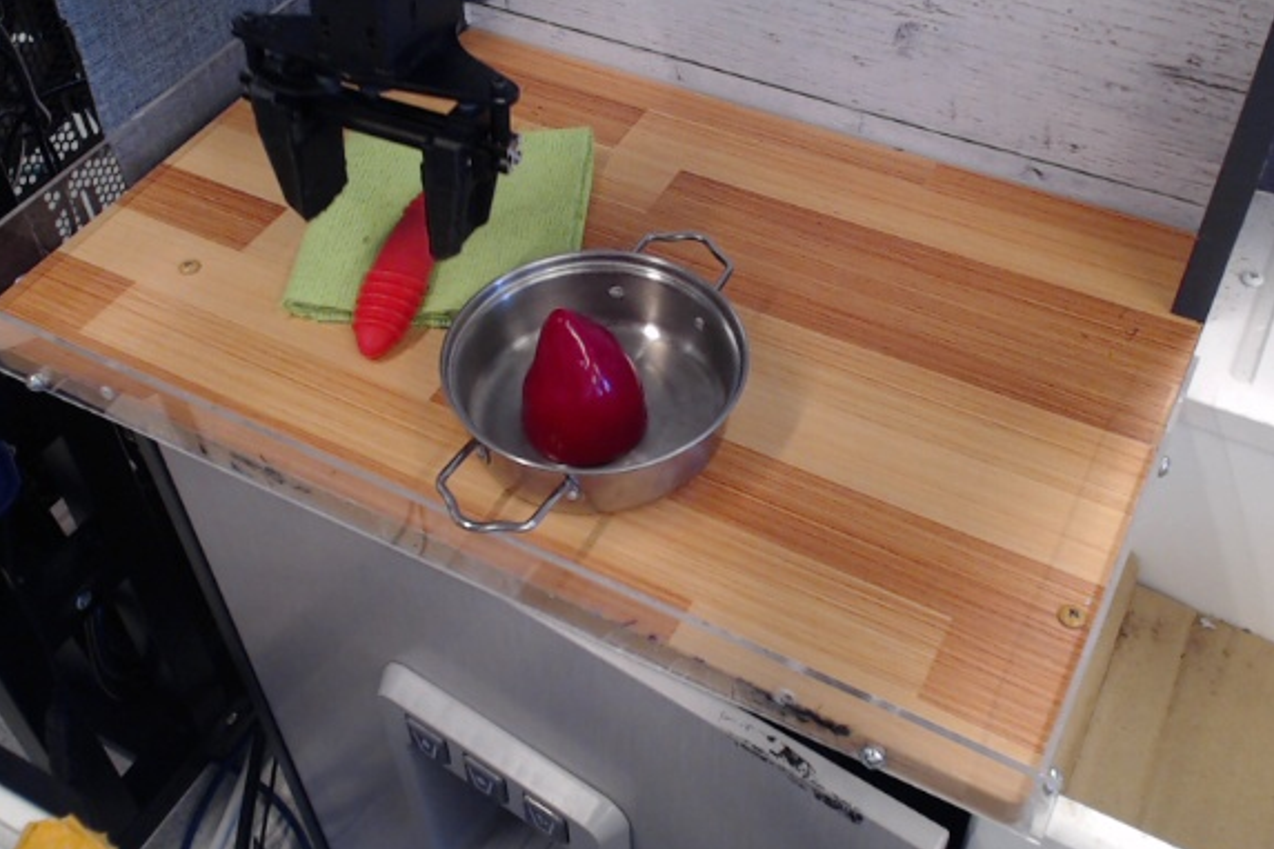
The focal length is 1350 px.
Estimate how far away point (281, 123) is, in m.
0.448
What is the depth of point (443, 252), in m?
0.456
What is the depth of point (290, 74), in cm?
44.8
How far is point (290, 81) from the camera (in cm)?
44.9
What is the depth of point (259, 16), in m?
0.449
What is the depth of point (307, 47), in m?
0.435
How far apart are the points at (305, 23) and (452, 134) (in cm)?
6.8
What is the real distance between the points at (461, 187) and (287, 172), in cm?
7.0
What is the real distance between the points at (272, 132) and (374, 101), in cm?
3.7
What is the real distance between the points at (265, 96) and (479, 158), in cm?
7.5
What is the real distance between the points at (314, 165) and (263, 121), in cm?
2.7
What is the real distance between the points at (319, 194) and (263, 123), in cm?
3.7
